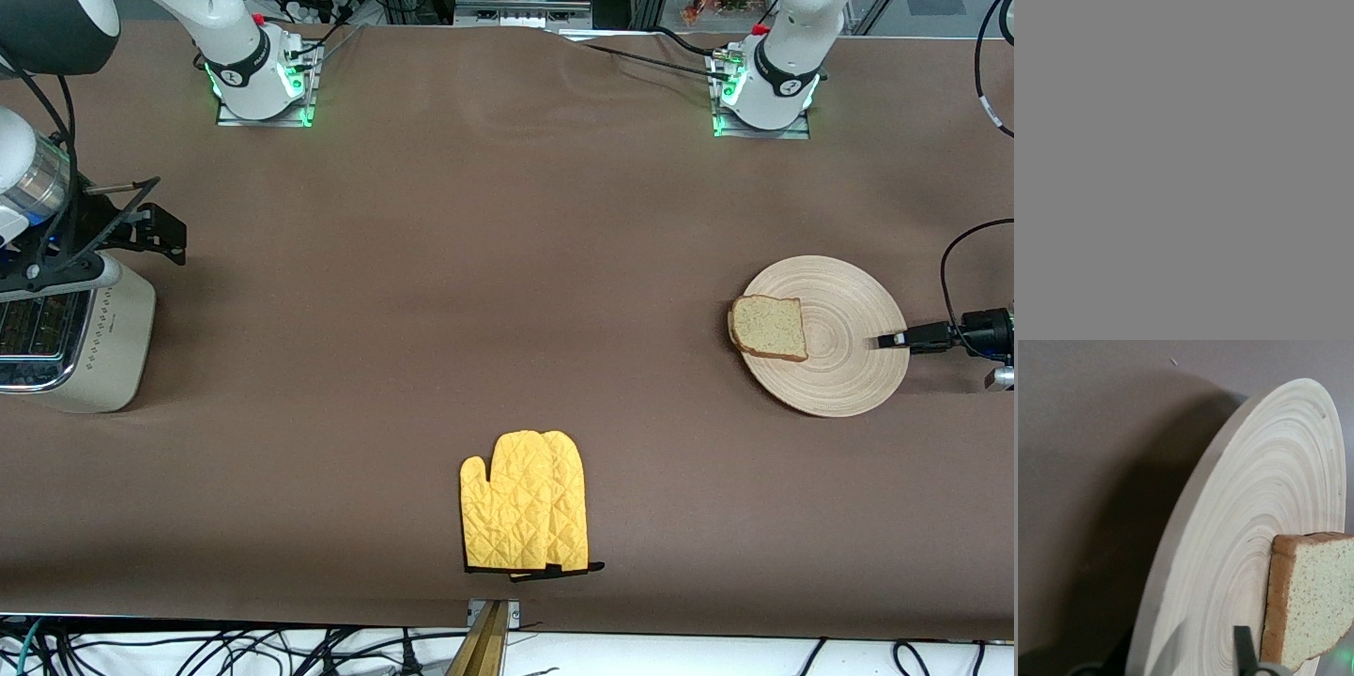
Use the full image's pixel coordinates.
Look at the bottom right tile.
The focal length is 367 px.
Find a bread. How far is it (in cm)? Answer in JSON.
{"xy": [1318, 593], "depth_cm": 30.1}
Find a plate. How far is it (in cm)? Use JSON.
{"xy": [1228, 560], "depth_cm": 21.5}
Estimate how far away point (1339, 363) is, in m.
0.406
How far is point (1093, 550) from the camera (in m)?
0.148
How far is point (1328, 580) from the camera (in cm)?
31.0
